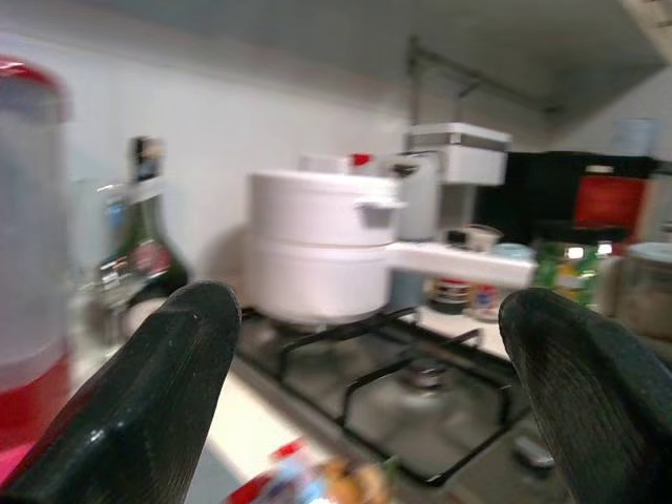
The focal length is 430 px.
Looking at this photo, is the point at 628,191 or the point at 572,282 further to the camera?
the point at 628,191

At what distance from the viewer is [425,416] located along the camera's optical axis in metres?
0.376

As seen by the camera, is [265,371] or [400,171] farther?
[400,171]

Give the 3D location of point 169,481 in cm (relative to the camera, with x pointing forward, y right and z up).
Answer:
(6.7, -2.7, -3.6)

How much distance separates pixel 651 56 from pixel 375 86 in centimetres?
76.1

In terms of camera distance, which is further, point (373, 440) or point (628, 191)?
point (628, 191)

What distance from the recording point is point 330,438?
0.346 metres

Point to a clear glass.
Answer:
(117, 263)

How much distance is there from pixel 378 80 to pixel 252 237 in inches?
19.18

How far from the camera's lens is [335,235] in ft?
1.515

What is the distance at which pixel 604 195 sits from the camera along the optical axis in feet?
3.245

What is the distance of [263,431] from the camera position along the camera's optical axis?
14.05 inches

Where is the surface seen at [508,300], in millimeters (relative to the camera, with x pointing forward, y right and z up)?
(101, 40, -12)

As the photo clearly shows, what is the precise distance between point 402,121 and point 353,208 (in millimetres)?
485

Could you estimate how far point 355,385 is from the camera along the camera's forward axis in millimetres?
361

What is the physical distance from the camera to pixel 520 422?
0.372m

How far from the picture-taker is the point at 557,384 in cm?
7.8

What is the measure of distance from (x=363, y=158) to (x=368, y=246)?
309 millimetres
